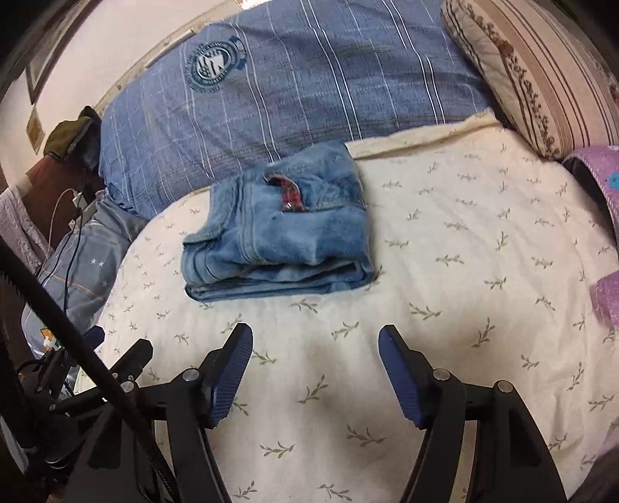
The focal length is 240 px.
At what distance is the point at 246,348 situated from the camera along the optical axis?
10.9 cm

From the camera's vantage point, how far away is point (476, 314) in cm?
14.7

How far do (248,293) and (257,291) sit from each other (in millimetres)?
11

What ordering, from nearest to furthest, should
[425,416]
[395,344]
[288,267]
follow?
[425,416]
[395,344]
[288,267]

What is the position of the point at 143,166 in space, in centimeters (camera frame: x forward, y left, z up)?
(45.9, 43.8, 25.3)

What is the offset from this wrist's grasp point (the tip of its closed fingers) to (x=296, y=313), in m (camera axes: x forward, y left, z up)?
(0.074, 0.016, -0.006)

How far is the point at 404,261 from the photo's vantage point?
8.06 inches

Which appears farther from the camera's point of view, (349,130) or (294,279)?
(349,130)

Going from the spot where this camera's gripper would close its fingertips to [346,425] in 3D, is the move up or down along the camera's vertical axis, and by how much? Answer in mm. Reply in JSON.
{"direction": "down", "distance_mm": 68}

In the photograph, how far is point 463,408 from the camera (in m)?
0.054

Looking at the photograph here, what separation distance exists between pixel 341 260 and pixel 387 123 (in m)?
0.303

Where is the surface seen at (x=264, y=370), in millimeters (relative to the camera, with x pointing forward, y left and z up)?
(174, 39, -84)

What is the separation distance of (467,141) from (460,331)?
1.038 ft

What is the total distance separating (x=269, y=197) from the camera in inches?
9.54

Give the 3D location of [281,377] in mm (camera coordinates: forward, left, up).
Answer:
(167, 25, -86)

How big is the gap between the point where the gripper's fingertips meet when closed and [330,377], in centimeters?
5.2

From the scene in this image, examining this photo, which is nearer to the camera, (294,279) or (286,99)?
(294,279)

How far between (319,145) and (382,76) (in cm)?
19.3

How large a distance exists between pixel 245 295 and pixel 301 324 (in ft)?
0.242

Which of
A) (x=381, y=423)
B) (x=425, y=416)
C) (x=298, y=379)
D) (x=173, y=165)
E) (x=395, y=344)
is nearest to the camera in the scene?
(x=425, y=416)

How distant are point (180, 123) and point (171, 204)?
0.619ft

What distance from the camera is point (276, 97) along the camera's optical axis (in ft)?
1.169

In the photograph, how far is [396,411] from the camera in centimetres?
12.4

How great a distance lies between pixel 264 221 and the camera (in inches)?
8.06

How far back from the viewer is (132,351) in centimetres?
12.8

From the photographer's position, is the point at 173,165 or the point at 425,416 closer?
the point at 425,416

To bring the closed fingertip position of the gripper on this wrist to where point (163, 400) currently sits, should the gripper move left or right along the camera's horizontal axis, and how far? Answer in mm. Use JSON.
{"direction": "left", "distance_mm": 56}
